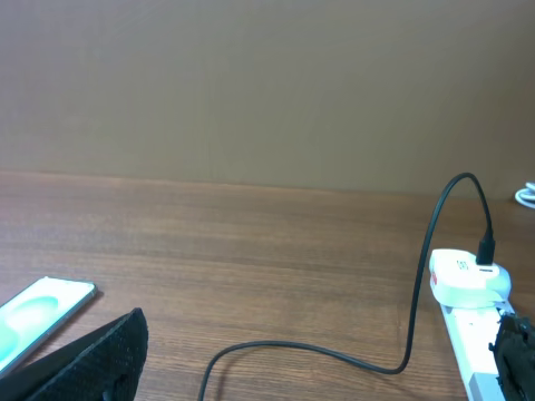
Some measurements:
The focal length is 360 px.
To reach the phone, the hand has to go left.
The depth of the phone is 12.2 inches.
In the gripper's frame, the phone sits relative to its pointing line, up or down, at 6.5 inches down.
